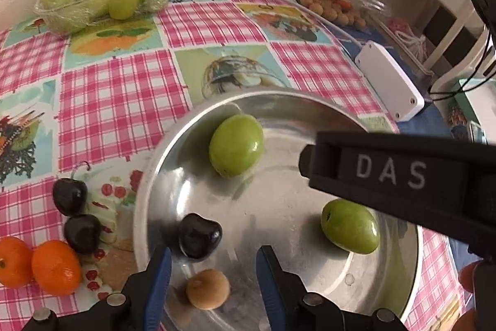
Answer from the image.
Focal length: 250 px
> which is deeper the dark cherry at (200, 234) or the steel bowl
steel bowl
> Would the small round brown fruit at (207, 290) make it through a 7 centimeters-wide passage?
yep
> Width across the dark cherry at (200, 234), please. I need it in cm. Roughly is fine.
3
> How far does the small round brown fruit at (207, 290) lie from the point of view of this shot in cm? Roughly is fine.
14
